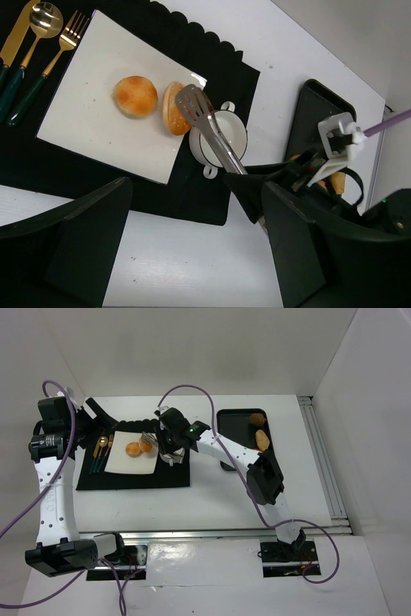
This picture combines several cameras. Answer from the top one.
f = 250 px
Q: Teleop check — nudging the hand 120 mm forward, would it still be short of the golden-brown round bread roll at pixel (135, 95)?
A: Yes
Q: how much do we shift the wrist sideways to center the fingers on the golden-brown round bread roll at pixel (135, 95)
(in mm) A rough figure will do.
A: 103 left
